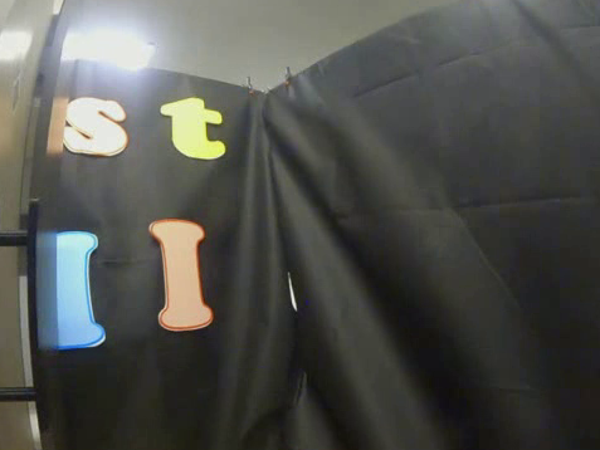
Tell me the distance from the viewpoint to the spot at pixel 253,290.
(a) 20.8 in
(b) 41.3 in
(b)
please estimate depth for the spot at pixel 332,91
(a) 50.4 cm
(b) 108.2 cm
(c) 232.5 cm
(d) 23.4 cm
(b)
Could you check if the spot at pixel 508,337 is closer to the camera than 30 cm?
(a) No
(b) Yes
(a)
